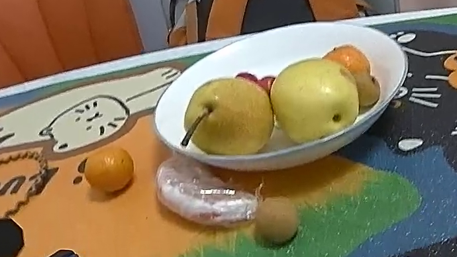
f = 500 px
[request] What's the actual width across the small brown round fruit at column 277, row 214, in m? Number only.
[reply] 0.027
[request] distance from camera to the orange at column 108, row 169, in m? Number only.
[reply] 0.386
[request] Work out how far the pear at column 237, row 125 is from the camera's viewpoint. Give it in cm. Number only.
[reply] 32.6
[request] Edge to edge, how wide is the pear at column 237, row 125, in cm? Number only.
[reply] 6.1
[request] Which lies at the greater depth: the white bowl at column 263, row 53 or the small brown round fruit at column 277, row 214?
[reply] white bowl
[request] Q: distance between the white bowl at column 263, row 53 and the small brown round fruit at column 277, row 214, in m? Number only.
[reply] 0.221
